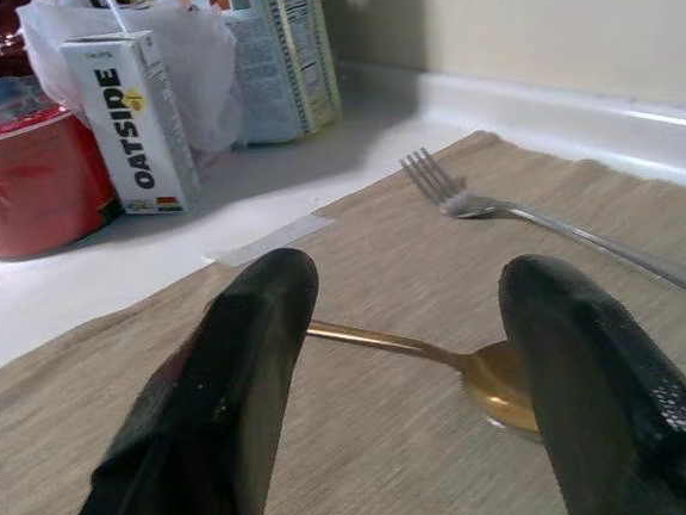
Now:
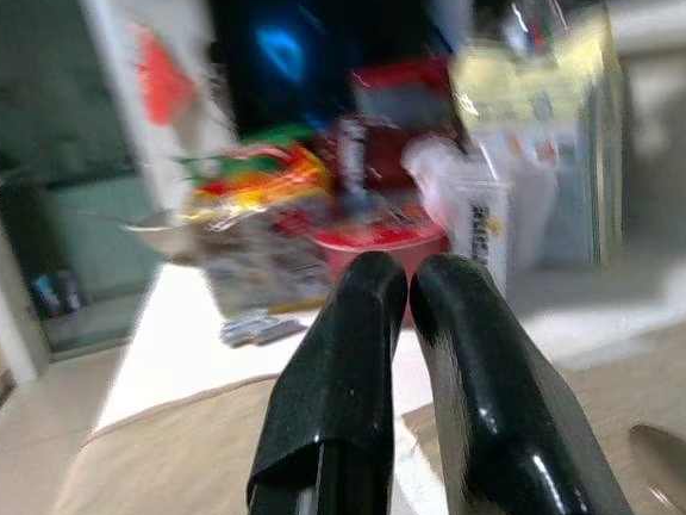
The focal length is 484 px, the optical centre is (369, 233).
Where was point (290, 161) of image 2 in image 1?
out of view
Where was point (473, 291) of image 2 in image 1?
on the gripper
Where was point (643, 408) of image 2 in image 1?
hidden
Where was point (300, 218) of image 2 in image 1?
out of view
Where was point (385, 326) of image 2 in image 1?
on the gripper
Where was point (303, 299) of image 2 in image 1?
out of view
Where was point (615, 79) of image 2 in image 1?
out of view
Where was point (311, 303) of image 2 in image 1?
out of view
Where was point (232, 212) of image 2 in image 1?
out of view
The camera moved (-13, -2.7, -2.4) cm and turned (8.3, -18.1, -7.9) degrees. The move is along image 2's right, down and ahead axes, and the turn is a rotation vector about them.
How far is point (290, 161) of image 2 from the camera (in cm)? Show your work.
In image 1: out of view, so can't triangulate
Depth by eye ≈ 44.3 cm
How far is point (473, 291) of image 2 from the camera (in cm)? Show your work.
In image 1: it moves with the camera, so can't triangulate
Depth by eye ≈ 7.9 cm
